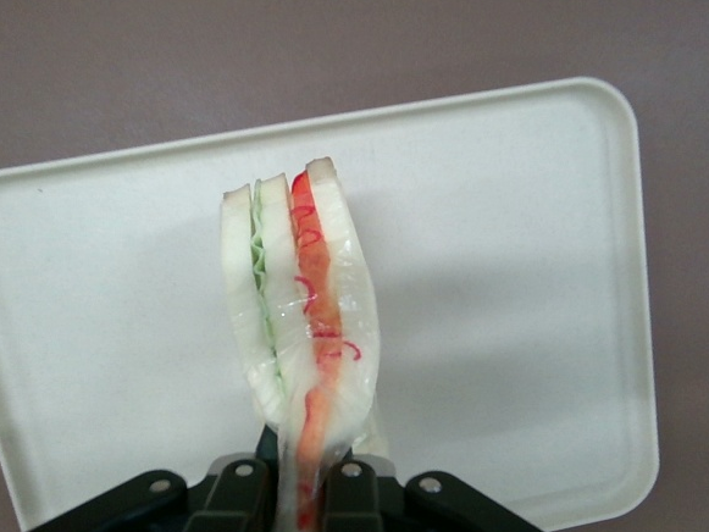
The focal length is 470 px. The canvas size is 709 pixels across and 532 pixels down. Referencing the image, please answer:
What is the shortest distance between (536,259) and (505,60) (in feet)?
0.373

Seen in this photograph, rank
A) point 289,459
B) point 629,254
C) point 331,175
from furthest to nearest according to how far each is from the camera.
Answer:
1. point 629,254
2. point 331,175
3. point 289,459

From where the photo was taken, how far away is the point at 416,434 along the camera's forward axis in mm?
285

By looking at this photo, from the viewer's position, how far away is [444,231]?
0.896ft

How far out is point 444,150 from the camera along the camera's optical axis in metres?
0.269

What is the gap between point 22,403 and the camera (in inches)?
10.26

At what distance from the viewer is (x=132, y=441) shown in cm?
26.9

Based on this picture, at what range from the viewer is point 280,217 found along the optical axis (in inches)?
6.87

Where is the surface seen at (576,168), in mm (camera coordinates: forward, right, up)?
(277, 129, 56)

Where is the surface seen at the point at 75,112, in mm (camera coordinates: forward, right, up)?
(249, -148, 81)

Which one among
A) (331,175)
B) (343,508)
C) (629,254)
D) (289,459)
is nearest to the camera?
(343,508)

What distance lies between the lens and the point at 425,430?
28.5cm

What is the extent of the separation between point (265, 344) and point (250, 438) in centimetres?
14.9

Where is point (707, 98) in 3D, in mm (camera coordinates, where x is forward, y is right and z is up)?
(281, 206, 98)

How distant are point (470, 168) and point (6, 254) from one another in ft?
0.849

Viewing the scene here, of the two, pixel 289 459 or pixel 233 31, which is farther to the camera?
pixel 233 31

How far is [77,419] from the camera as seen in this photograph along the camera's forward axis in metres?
0.264

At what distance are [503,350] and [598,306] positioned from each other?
6.4cm

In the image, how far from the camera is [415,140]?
0.267 meters

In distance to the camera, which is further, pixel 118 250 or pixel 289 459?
pixel 118 250

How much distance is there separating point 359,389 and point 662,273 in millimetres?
242

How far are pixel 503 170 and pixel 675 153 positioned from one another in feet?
0.347
